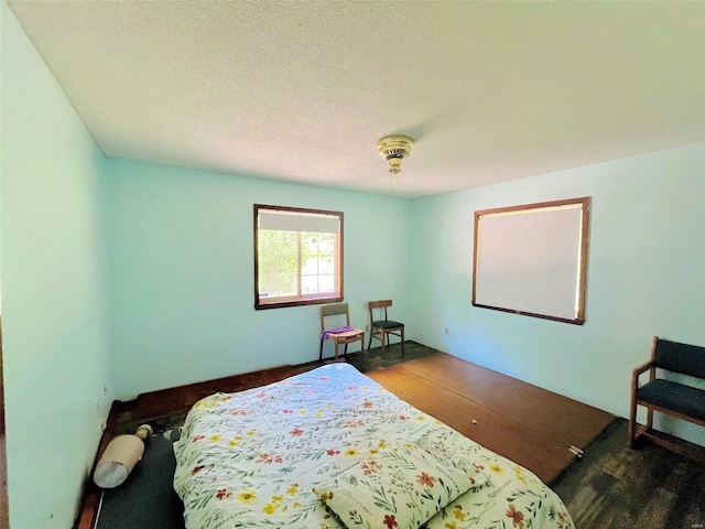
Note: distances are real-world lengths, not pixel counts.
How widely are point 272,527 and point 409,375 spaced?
110 inches

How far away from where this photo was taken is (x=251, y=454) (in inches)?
60.5

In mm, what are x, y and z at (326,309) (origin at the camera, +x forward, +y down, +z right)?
(4109, 639, -371)

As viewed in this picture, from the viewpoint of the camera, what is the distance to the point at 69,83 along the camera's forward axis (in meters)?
1.54

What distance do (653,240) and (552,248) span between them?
81 cm

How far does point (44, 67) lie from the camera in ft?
4.49

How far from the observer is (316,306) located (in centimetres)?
411

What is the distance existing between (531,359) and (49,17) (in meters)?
4.56

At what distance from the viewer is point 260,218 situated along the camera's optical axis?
3645 millimetres

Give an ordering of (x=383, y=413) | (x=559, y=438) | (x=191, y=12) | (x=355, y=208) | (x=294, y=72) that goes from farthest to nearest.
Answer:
(x=355, y=208) > (x=559, y=438) > (x=383, y=413) > (x=294, y=72) > (x=191, y=12)

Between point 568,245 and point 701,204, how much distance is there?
957 mm

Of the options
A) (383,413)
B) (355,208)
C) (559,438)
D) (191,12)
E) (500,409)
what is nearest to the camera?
(191,12)

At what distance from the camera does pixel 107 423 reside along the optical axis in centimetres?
252

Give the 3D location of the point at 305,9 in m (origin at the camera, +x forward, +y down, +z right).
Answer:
(1.04, -0.93, -0.17)

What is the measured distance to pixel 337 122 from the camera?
1.97 metres

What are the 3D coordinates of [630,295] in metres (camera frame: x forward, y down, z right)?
(2.69, 0.29, 2.61)

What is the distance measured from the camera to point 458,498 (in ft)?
4.02

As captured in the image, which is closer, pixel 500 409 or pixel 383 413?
pixel 383 413

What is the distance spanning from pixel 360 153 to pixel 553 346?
299 cm

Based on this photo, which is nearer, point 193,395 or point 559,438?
point 559,438

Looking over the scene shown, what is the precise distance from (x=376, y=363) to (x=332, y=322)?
0.86 m

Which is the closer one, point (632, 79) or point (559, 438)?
point (632, 79)

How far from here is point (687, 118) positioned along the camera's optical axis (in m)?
1.88
